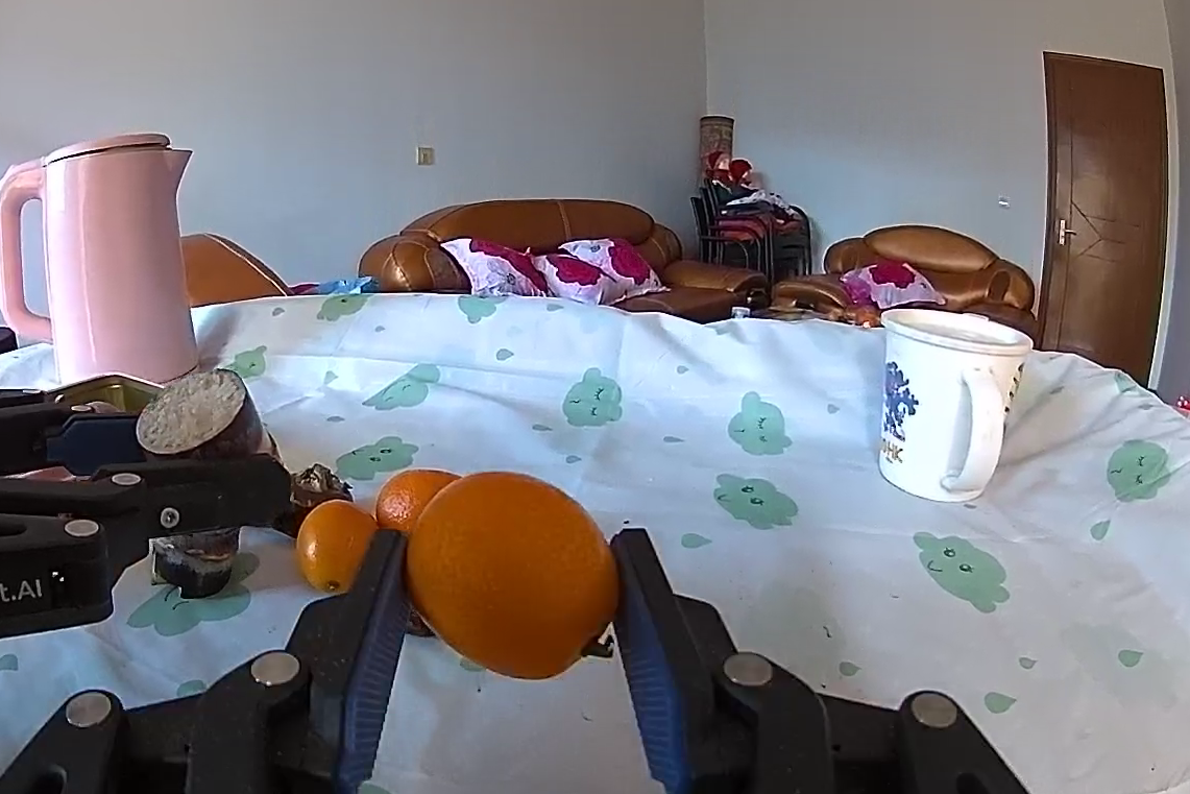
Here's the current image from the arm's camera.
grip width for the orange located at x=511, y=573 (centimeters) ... 3.7
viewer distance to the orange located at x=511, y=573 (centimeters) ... 10.1
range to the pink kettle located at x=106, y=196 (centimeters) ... 44.0
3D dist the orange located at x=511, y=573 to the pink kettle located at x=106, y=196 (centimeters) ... 50.7
